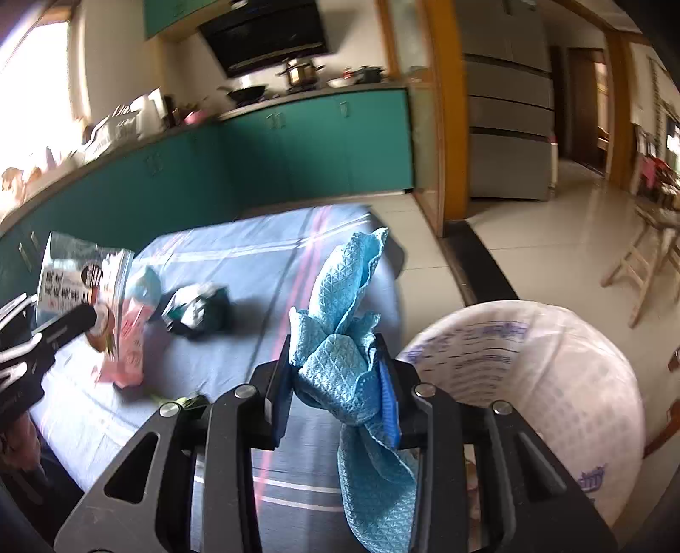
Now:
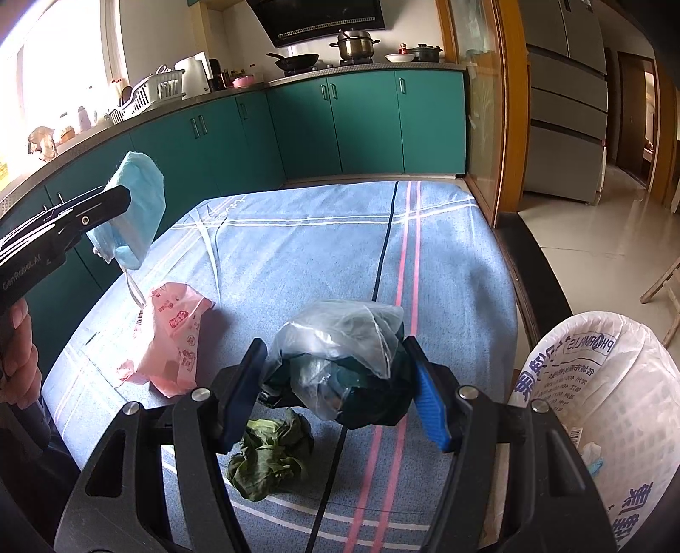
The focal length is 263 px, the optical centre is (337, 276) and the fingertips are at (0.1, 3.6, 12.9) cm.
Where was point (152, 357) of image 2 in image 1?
[109, 360]
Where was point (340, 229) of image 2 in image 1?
[256, 257]
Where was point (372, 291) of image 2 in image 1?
[269, 304]
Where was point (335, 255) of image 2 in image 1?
[249, 278]
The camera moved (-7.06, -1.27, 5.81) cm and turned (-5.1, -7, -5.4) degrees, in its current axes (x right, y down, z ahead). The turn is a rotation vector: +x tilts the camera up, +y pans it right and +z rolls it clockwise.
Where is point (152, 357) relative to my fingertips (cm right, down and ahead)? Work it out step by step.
Same point in image 1: (109, 360)
Lens distortion: too large to triangulate
Estimated depth ≈ 13.5 cm
Right of the camera ≈ -12.2 cm
Down from the camera ≈ 5.4 cm
From the fingertips = (right, down, depth) − fingertips = (-12.2, 5.4, 13.5) − (0.1, 3.6, 12.9) = (-12.3, 1.8, 0.6) cm
Between the fingers? no
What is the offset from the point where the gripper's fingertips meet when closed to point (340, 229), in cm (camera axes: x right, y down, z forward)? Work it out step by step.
Same point in image 1: (256, 257)
Lens distortion: too large to triangulate
Estimated depth ≈ 31.7 cm
Right of the camera = (x − centre x) × depth / focal length = (340 − 337) × 31.7 / 263 = 0.4 cm
Down from the camera = (y − centre y) × depth / focal length = (229 − 276) × 31.7 / 263 = -5.7 cm
From the fingertips = (right, down, depth) − fingertips = (0.4, -5.7, 31.7) − (0.1, 3.6, 12.9) = (0.3, -9.3, 18.8) cm
Between the fingers? no
